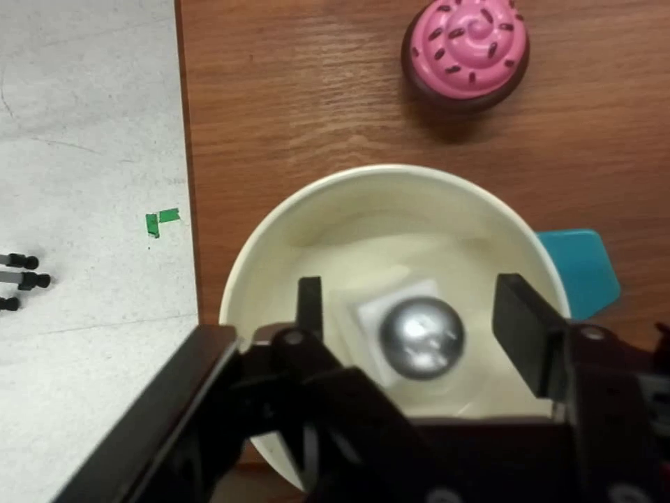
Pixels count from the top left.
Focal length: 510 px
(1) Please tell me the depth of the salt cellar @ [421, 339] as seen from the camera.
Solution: 8.8 in
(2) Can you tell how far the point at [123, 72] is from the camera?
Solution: 39.9 in
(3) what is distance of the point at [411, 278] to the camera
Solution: 9.5 in
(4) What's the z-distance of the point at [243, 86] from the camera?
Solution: 9.9 in
